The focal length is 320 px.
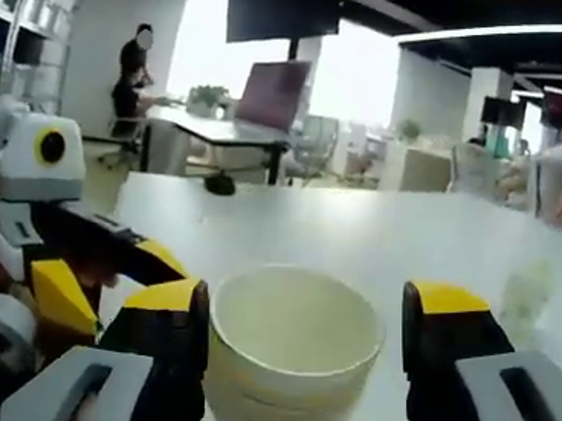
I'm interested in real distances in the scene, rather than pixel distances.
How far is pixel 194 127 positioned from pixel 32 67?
7.405ft

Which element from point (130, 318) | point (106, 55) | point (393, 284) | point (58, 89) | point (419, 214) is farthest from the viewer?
point (106, 55)

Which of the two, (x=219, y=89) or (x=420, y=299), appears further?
(x=219, y=89)

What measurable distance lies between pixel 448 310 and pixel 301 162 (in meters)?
3.101

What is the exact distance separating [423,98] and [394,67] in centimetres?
81.9

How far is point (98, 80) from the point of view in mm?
3971

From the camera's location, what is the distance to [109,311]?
0.274 m

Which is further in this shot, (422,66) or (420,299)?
(422,66)

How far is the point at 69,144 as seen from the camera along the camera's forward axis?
21.0 centimetres

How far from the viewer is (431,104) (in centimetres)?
547.7

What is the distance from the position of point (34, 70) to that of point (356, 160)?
13.610 ft

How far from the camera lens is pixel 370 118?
17.863 ft

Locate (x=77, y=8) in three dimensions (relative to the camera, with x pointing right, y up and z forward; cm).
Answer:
(-233.9, 205.8, 252.6)

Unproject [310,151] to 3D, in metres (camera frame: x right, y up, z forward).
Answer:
(0.292, 0.573, 3.113)

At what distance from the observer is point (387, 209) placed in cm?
82.6

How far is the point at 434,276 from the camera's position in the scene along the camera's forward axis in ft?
1.508

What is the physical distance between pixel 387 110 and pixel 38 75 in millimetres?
5408

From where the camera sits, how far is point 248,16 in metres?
1.032

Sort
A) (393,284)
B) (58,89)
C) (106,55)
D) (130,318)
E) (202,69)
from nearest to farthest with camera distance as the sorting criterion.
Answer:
(130,318), (393,284), (58,89), (106,55), (202,69)

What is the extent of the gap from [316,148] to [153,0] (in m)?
3.584

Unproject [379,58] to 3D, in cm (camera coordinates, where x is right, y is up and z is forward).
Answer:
(179.0, 269.6, 517.1)

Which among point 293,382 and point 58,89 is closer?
point 293,382

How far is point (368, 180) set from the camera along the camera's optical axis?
4.544m
